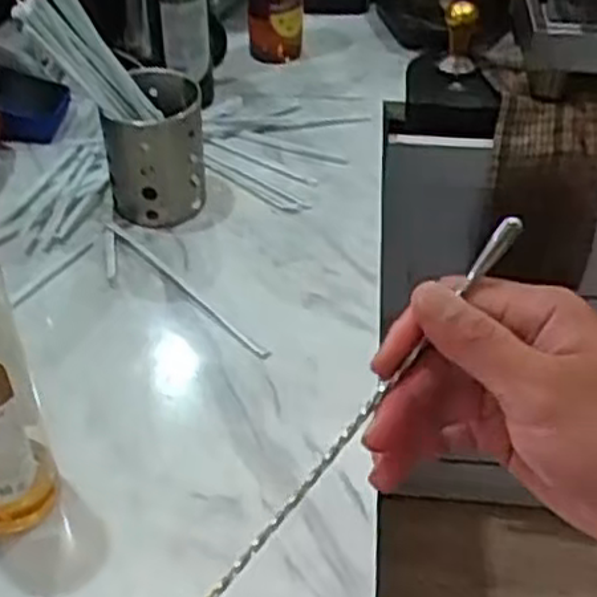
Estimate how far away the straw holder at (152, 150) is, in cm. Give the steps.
Endpoints: (148, 67), (156, 228)
True size ≈ 16.8 cm
Apparent size = √((156 - 148)² + (228 - 67)²) = 161 px
Focal length ≈ 890 px
Depth = focal length × true size / apparent size = 890 × 16.8 / 161 = 92.9 cm
